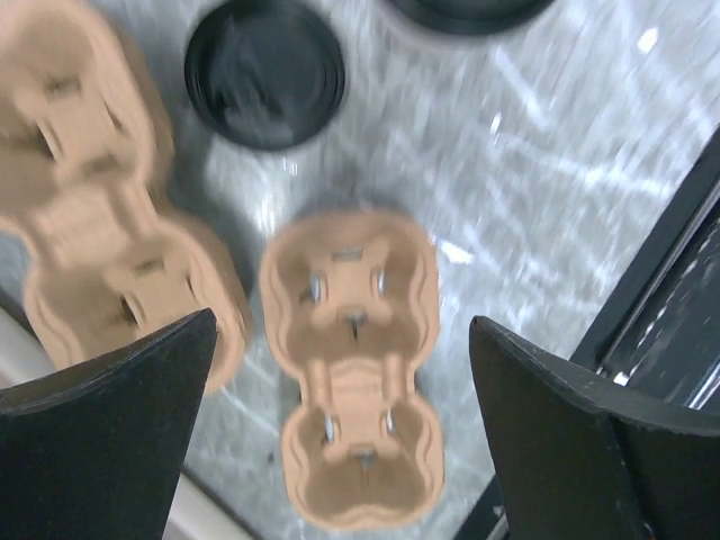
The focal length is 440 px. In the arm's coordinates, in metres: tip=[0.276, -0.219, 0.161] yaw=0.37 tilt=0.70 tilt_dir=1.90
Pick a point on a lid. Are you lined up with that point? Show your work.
Lid: at (263, 59)
Going straight down, the gripper lands at: (344, 258)
Offset right in the picture ≈ -0.049 m
Offset up in the picture ≈ 0.122 m
Picture right, in the arm's axes = (cos(yaw), sin(yaw)) = (cos(0.37), sin(0.37)) = (0.932, 0.362)
Picture up, in the arm's axes = (-sin(yaw), cos(yaw)) = (-0.362, 0.932)
Move = offset right × picture right + offset up × picture up = -0.049 × (0.932, 0.362) + 0.122 × (-0.362, 0.932) = (-0.090, 0.096) m
Goal = tip + move = (0.276, -0.219) + (-0.090, 0.096) = (0.186, -0.123) m
Distance to move = √((-0.090)² + 0.096²) = 0.132 m
Lined up (within 0.02 m)? 0.132 ≥ 0.02, so no
